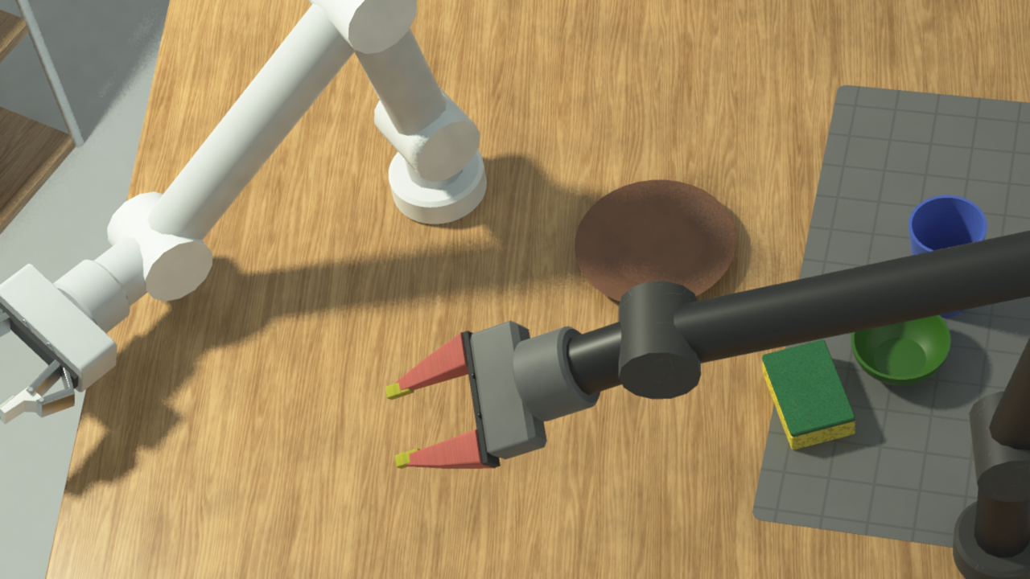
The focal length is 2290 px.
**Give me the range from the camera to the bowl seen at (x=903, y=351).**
Looks like 2.2m.

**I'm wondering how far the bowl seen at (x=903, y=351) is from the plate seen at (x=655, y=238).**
Somewhere around 0.3m.

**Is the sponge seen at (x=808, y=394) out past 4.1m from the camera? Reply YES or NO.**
NO

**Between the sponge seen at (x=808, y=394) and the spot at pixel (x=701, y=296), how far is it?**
Around 0.2m, point to point.

